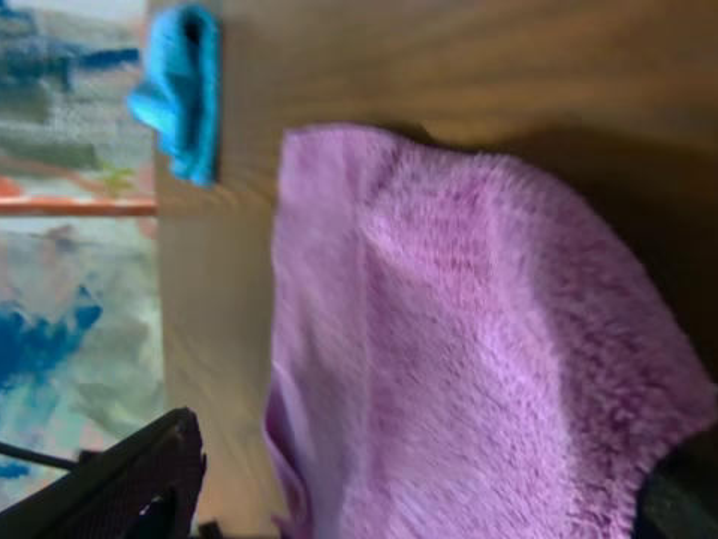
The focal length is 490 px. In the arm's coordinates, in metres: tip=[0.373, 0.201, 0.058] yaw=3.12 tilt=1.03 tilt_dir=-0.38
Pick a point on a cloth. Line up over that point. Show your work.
Cloth: at (175, 98)
Spot straight below the gripper: (602, 378)
Gap right in the image ≈ -0.408 m
Gap up in the image ≈ 0.142 m
Image right, in the arm's axes = (cos(yaw), sin(yaw)) = (cos(3.12), sin(3.12)) = (-1.000, 0.022)
Image up, in the arm's axes = (-sin(yaw), cos(yaw)) = (-0.022, -1.000)
Move = gap right * image right + gap up * image up = -0.408 * (-1.000, 0.022) + 0.142 * (-0.022, -1.000) = (0.405, -0.151) m
Goal = tip + move = (0.373, 0.201) + (0.405, -0.151) = (0.778, 0.050) m
Length of the move = sqrt(0.405^2 + (-0.151)^2) = 0.432 m
Lined up to begin with (within 0.02 m)? 0.432 >= 0.02, so no
